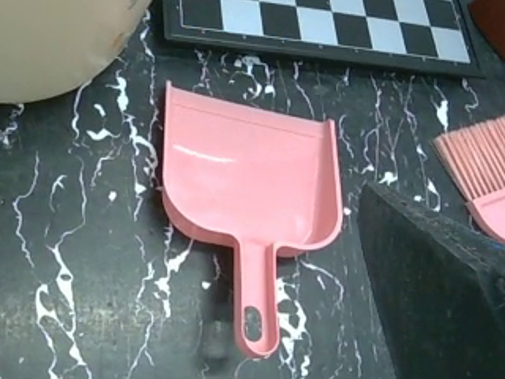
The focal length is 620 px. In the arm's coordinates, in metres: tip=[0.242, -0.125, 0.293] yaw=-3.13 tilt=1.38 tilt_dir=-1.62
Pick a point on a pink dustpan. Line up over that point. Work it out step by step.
Pink dustpan: pixel (250, 172)
Where the gripper would land: (37, 354)
Gap right in the image ≈ 0.145 m
Gap up in the image ≈ 0.138 m
Image right, in the arm's axes = (cos(yaw), sin(yaw)) = (cos(-3.13), sin(-3.13)) = (-1.000, -0.012)
Image up, in the arm's axes = (-sin(yaw), cos(yaw)) = (0.012, -1.000)
Move = gap right × image right + gap up × image up = 0.145 × (-1.000, -0.012) + 0.138 × (0.012, -1.000) = (-0.143, -0.140) m
Target = tip + move = (0.242, -0.125) + (-0.143, -0.140) = (0.099, -0.265) m
Length of the move = √((-0.143)² + (-0.140)²) = 0.200 m
Lined up already (within 0.02 m)? 0.200 ≥ 0.02, so no
